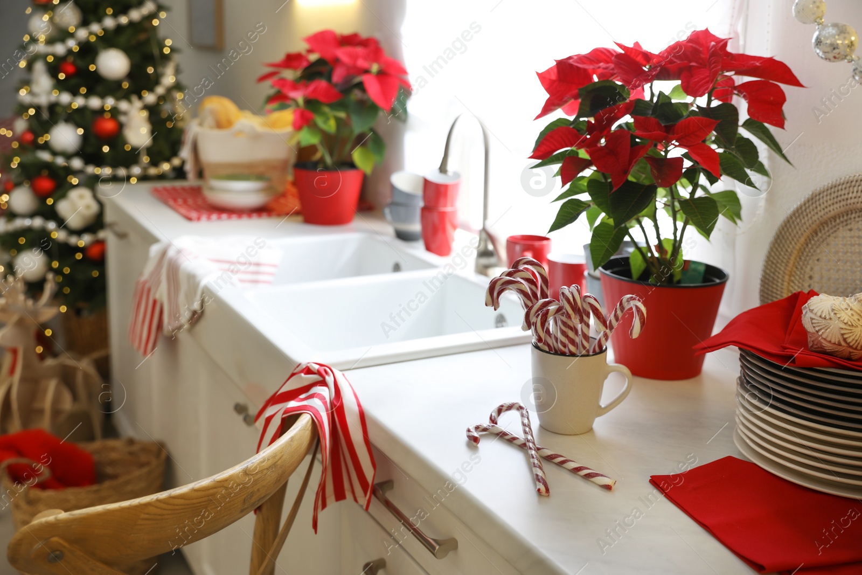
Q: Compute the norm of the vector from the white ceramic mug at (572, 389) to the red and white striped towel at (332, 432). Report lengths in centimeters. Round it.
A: 30 cm
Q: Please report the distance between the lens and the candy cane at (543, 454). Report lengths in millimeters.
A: 1263 mm
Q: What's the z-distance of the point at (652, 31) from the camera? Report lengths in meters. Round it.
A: 1.70 m
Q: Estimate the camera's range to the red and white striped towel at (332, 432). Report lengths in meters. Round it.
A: 1.39 m
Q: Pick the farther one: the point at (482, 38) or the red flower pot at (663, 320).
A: the point at (482, 38)
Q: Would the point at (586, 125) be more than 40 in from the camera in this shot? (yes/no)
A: yes
